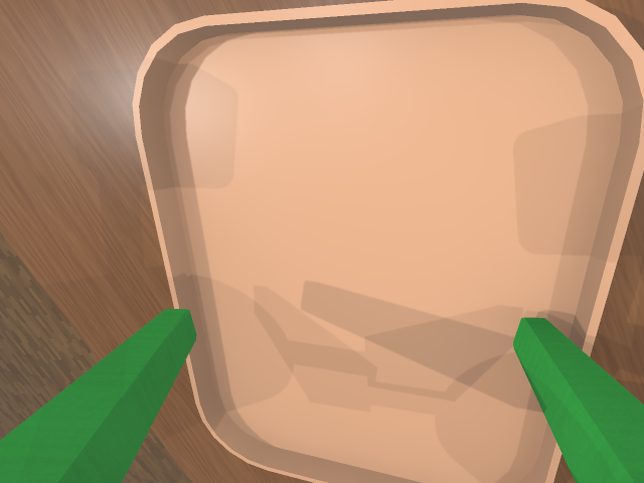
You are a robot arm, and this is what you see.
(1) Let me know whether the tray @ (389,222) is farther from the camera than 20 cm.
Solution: No.
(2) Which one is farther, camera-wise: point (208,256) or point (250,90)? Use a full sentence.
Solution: Between point (208,256) and point (250,90), the greater distance from the camera belongs to point (208,256).
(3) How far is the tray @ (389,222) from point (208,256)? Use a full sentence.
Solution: Between the tray @ (389,222) and point (208,256), the distance is 7.9 cm.
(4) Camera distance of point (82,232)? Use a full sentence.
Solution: Relative to the camera, point (82,232) sits at a depth of 17.4 cm.
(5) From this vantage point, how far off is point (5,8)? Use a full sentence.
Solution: Looking through the camera, point (5,8) is about 14.4 cm away.
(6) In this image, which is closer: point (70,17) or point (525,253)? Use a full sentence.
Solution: The nearer to the camera, of point (70,17) and point (525,253), is point (525,253).
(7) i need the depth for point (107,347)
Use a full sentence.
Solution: The scene depth at point (107,347) is 20.0 cm.
